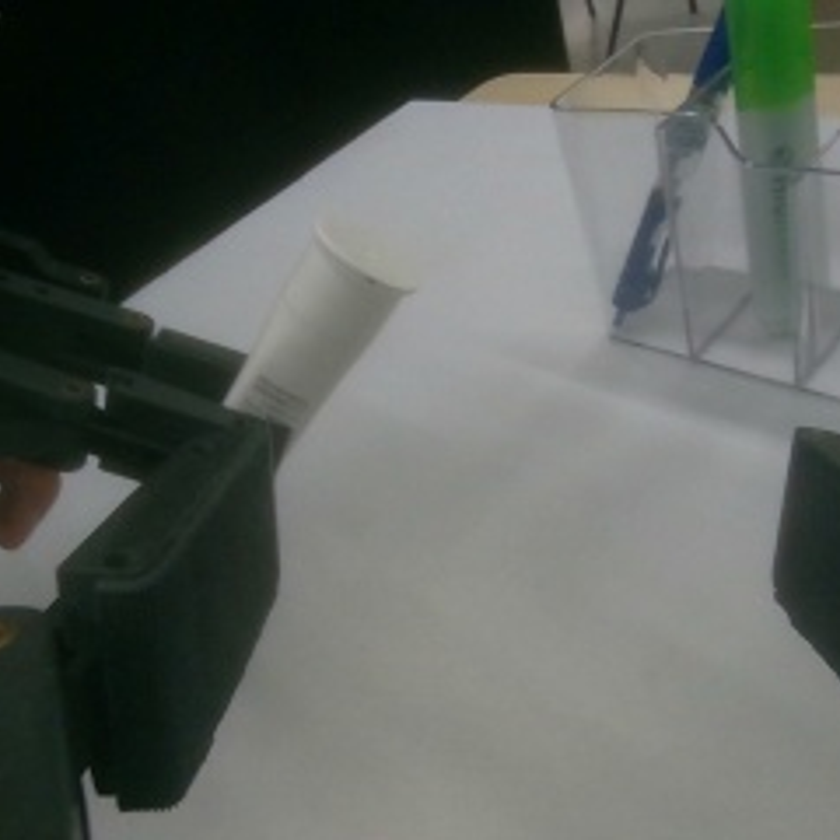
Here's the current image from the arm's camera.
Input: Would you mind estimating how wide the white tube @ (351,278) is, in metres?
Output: Close to 0.022 m.
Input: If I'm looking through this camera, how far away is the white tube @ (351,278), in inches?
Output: It's 6.4 in away.
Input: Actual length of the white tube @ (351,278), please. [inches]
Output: Best guess, 1.9 in.
